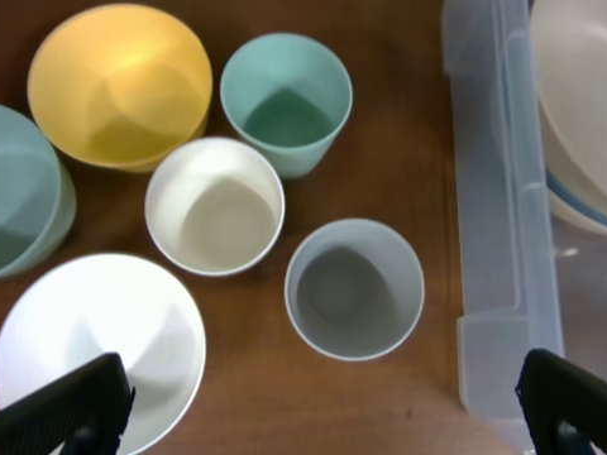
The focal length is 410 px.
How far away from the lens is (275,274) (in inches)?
12.04

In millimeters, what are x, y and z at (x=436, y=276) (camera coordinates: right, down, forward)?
(102, 37, 309)

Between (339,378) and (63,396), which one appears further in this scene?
(339,378)

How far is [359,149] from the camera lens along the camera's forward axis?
0.328 m

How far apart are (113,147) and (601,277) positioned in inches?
15.51

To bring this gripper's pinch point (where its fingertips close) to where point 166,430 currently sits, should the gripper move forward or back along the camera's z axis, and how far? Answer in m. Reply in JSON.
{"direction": "forward", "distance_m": 0.145}

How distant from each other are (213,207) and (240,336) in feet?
0.315

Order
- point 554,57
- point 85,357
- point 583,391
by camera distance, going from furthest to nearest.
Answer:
point 554,57 → point 85,357 → point 583,391

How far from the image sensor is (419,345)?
298 millimetres

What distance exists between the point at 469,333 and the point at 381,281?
74 millimetres

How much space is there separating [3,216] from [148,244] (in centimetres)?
10.4

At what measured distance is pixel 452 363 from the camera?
11.65 inches

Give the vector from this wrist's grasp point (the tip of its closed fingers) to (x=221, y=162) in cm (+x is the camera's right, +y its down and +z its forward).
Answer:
(-5.6, -7.5, 16.6)

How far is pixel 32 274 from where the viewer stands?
0.301 m

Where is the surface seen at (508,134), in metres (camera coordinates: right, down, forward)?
(0.104, -0.047, 0.201)

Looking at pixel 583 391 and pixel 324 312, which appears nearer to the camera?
pixel 583 391

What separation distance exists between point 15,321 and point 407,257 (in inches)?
9.21

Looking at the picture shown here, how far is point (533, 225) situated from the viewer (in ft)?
0.602

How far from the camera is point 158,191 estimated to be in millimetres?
240

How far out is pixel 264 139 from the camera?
321 mm

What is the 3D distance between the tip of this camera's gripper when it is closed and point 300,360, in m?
0.208

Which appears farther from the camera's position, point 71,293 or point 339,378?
point 339,378

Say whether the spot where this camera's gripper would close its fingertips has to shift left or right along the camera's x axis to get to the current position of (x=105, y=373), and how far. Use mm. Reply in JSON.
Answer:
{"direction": "left", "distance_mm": 47}

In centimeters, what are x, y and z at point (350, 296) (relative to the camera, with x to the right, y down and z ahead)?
(3.5, 5.1, 30.1)

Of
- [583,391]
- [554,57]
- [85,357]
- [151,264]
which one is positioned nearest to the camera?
[583,391]

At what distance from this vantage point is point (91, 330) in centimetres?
28.9

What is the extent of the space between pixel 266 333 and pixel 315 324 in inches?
1.41
